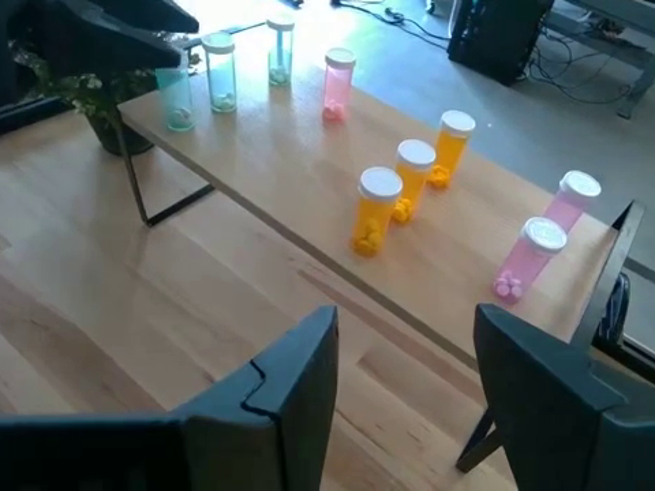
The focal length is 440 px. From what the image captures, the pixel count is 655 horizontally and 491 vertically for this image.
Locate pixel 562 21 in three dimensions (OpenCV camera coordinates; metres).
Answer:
(1.419, -1.355, 2.522)

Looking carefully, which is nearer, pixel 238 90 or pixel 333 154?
pixel 333 154

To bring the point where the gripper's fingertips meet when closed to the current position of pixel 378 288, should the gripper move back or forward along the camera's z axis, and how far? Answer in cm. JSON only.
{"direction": "forward", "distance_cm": 18.7}

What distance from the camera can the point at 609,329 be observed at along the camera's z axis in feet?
1.453

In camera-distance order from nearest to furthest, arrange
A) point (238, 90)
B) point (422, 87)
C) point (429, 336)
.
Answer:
point (429, 336) < point (238, 90) < point (422, 87)

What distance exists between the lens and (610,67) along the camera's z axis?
9.409 feet

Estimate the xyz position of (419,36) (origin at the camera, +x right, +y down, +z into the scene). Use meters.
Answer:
(0.602, -1.359, 2.817)

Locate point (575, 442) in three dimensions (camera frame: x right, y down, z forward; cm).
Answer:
(3.7, 2.9, 6.2)

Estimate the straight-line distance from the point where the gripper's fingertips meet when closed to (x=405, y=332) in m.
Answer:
0.352

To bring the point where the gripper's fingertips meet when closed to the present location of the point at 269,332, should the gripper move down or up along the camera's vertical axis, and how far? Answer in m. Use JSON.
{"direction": "down", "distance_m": 0.064}

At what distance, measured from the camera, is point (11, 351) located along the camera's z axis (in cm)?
40.0

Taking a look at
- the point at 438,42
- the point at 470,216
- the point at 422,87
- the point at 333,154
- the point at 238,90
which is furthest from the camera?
the point at 438,42

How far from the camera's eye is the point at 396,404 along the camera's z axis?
39.5 cm

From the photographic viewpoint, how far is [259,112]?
41.0 centimetres

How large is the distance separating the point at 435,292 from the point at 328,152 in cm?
16.0

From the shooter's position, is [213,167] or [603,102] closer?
[213,167]

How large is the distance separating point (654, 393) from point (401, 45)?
116.37 inches

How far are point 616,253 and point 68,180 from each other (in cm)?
56.7

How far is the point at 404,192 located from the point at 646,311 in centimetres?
169.3

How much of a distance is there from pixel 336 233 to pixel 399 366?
0.170 meters

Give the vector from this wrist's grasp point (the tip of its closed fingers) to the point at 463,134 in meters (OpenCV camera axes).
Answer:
(0.081, -0.102, 0.216)

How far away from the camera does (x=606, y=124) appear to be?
2385 millimetres

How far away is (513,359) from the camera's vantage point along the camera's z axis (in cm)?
8.1

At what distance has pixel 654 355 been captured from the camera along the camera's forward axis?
442 mm

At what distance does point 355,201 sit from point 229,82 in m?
0.155

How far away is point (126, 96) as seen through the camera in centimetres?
44.6

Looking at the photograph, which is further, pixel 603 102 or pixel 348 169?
pixel 603 102
